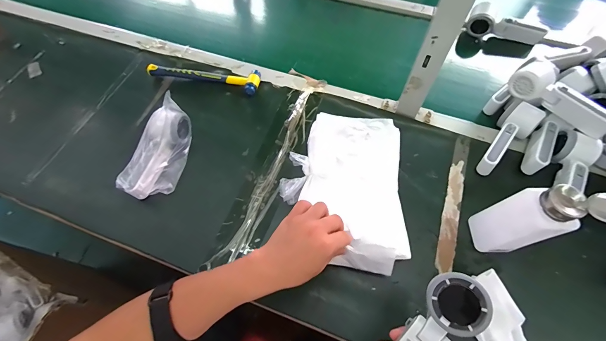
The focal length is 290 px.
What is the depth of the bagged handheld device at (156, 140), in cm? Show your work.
Edges: (184, 111), (136, 198)
Physical span across the line of sight ≈ 17.8 cm
Span in pixels = √((184 − 136)² + (198 − 111)²) = 99 px
Distance = focal length × physical span / span in pixels = 290 × 17.8 / 99 = 52.1 cm
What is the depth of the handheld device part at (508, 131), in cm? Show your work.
Edges: (536, 107), (476, 171)
Physical span across the line of sight ≈ 16.0 cm
Span in pixels = √((536 − 476)² + (171 − 107)²) = 88 px
Distance = focal length × physical span / span in pixels = 290 × 16.0 / 88 = 52.7 cm
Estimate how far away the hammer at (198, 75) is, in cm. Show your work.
Edges: (147, 73), (261, 80)
Physical span across the line of sight ≈ 24.7 cm
Span in pixels = √((261 − 147)² + (80 − 73)²) = 114 px
Distance = focal length × physical span / span in pixels = 290 × 24.7 / 114 = 62.8 cm
